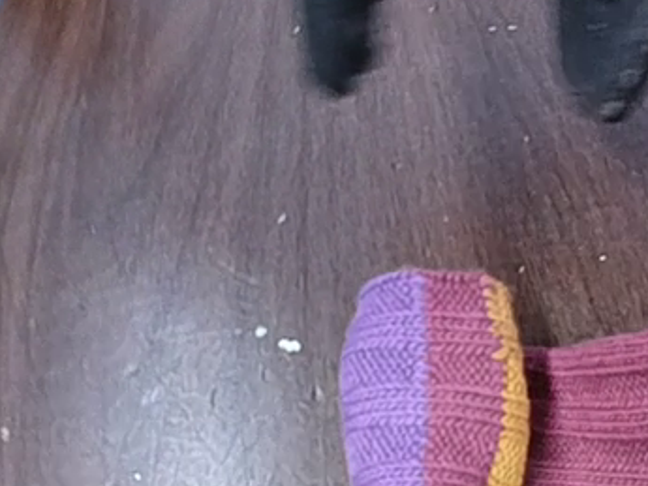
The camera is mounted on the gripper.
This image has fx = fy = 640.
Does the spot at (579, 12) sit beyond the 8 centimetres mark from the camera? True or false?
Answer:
True
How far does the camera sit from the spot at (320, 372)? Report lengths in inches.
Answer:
About 4.9 inches
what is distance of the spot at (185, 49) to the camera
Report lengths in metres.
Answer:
About 0.191 metres
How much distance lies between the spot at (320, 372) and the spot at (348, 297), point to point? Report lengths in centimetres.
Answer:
About 1.7 centimetres
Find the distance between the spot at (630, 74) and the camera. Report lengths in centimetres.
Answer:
About 9.7 centimetres
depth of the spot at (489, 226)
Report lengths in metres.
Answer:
About 0.136 metres
